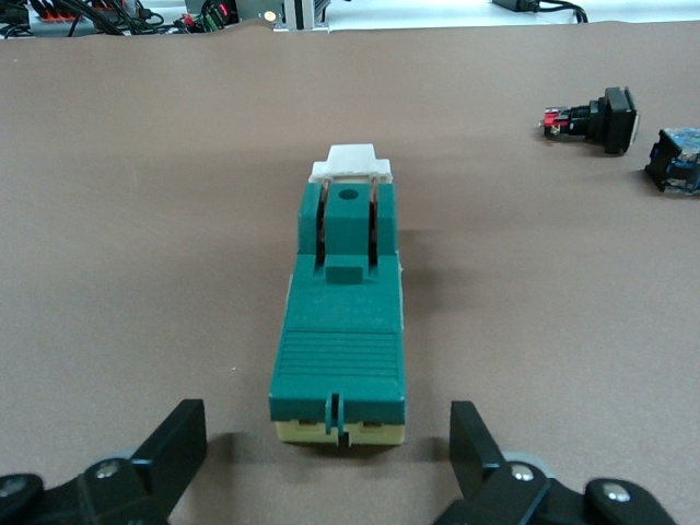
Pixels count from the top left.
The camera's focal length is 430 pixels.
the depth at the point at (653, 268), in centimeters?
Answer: Approx. 21.9cm
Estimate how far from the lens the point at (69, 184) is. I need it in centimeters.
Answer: Approx. 29.6cm
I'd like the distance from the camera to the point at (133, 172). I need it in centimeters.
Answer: Approx. 30.8cm
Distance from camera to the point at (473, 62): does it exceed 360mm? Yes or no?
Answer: Yes
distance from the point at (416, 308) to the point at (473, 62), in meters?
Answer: Approx. 0.404m
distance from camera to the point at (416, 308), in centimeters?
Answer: Approx. 20.1cm
